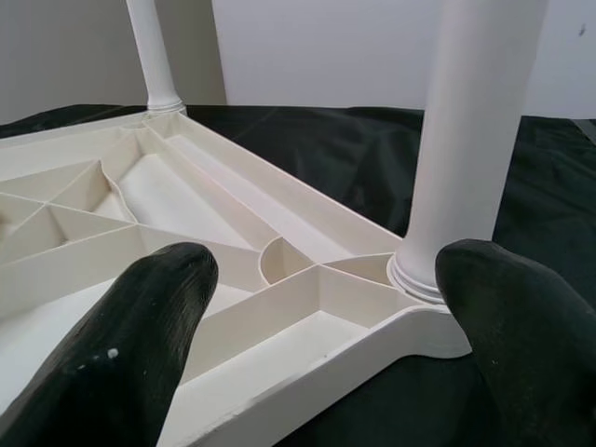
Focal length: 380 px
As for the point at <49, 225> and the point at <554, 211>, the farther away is the point at <554, 211>.
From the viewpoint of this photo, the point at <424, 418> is 140 mm away.
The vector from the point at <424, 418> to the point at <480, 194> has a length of 86 mm.
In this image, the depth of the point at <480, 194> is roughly 137 mm.
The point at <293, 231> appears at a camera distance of 257 mm.
